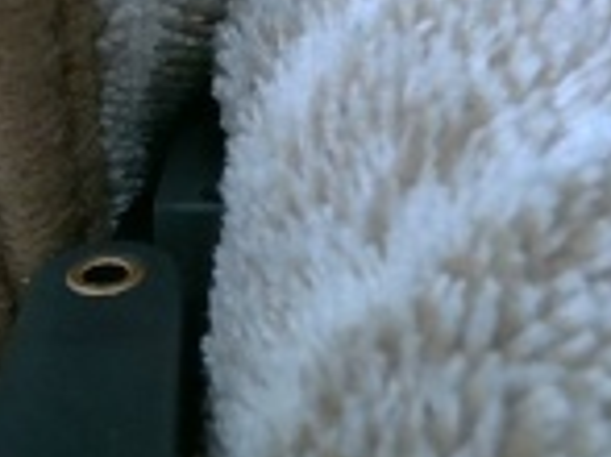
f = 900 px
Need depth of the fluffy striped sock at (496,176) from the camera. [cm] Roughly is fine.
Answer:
6 centimetres.
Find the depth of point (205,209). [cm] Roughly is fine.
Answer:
9 centimetres.
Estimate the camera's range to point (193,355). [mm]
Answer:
78 millimetres.
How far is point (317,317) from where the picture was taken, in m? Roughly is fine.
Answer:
0.07 metres.
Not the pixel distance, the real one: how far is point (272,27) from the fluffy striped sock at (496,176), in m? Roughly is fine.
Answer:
0.03 metres.
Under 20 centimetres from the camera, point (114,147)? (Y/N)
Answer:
Y.
